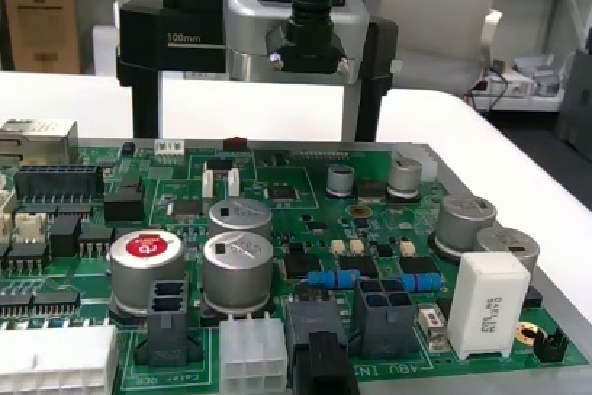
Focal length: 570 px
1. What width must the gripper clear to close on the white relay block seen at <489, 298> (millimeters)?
16 mm.
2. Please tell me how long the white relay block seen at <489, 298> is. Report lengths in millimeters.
25 mm.
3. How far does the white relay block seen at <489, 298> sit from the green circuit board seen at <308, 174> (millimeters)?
113 mm.
